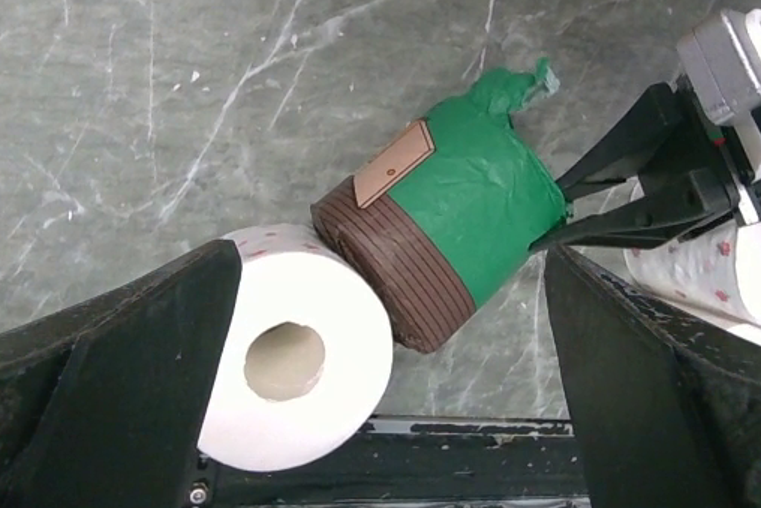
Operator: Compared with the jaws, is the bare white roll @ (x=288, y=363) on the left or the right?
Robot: Left.
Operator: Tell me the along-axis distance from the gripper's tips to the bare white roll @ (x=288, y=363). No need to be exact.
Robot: 43 millimeters.
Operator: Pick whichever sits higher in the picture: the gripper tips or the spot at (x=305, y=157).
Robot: The spot at (x=305, y=157).
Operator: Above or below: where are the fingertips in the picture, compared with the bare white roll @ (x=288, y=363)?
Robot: Above.
